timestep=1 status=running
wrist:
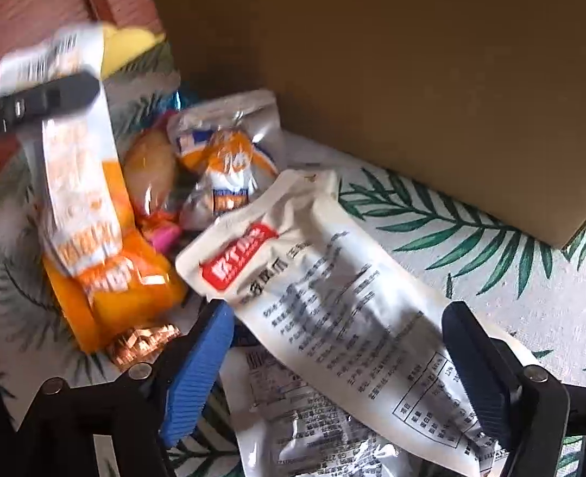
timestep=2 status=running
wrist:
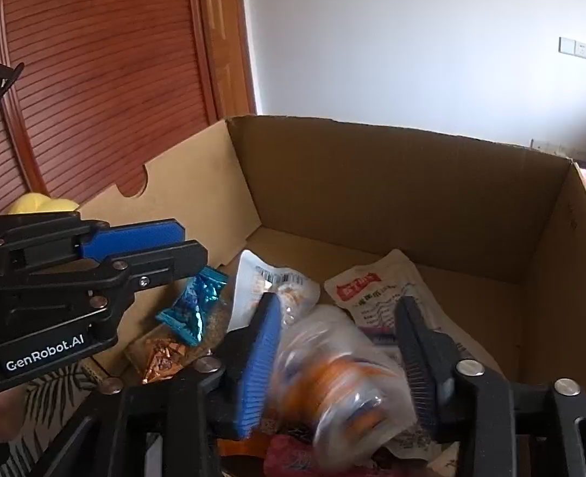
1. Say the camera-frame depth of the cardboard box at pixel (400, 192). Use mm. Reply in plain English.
The range from the camera to the cardboard box at pixel (400, 192) is 252 millimeters.
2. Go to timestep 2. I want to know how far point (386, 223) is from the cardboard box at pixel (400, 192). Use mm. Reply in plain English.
distance from point (386, 223) to the cardboard box at pixel (400, 192) is roughly 34 millimeters
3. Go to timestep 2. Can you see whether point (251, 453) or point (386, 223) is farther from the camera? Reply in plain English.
When point (251, 453) and point (386, 223) are compared by camera distance, the farther is point (386, 223).
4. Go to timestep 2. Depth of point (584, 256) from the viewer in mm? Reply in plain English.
From where the picture was taken, point (584, 256) is about 121 millimeters away.
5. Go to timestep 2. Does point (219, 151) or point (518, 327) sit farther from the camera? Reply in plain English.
Given point (219, 151) and point (518, 327), the farther one from the lens is point (219, 151).
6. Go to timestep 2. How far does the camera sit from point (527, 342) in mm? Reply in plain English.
The scene depth at point (527, 342) is 177 millimeters.
